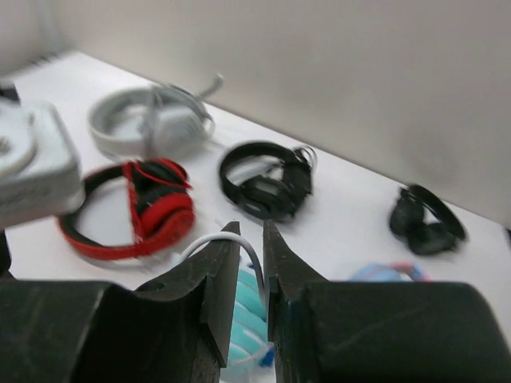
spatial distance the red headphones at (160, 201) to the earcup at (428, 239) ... 446 millimetres
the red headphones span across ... 177 millimetres
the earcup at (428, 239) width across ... 70 millimetres
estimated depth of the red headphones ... 412 millimetres
